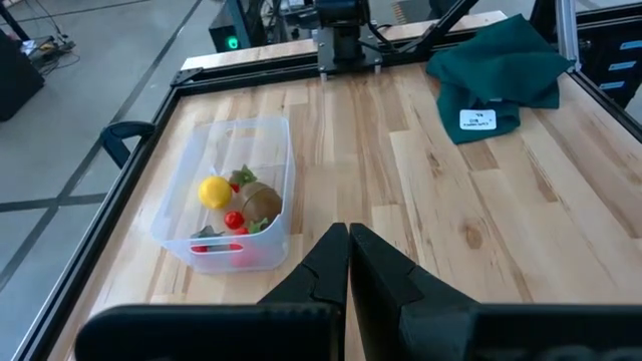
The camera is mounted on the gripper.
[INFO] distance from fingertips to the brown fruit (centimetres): 30.2
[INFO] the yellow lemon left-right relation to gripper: left
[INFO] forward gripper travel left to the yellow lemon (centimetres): 29.4
